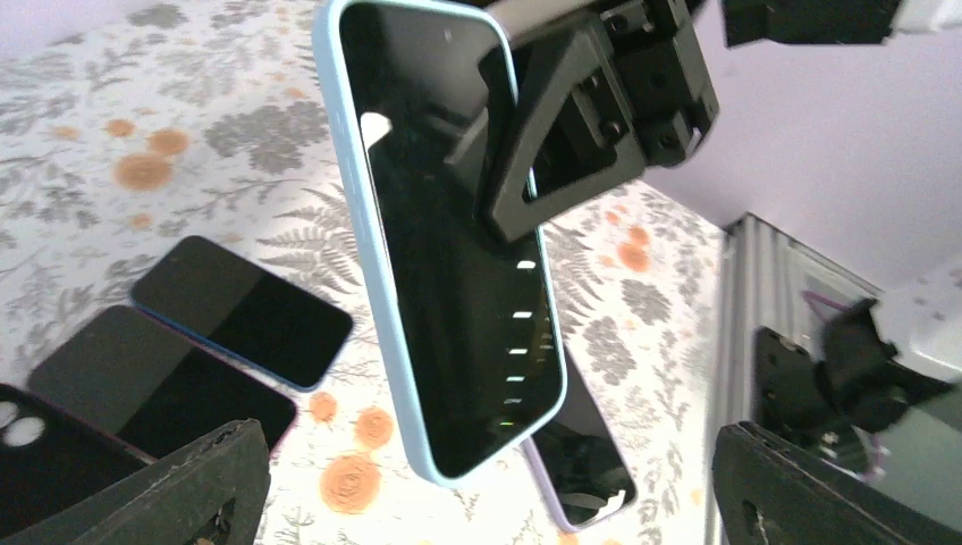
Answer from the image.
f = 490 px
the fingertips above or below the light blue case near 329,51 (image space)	below
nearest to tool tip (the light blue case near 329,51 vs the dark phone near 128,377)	light blue case
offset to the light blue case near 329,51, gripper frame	left: 4.3 cm, then up: 6.9 cm, then forward: 6.9 cm
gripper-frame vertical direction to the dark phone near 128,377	down
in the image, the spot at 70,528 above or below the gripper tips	below
